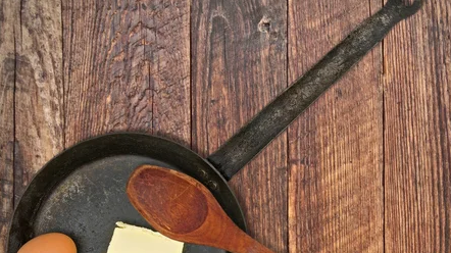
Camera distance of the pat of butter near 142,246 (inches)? I'd say 27.5 in.
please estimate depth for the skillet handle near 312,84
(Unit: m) It's roughly 0.723 m from the lens.
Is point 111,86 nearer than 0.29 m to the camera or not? no
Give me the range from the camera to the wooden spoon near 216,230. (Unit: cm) It's 67.7 cm away.
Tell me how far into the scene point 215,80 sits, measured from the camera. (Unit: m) It's roughly 0.724 m from the lens.
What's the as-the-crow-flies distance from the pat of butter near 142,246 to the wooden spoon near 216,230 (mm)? Looks like 68 mm.
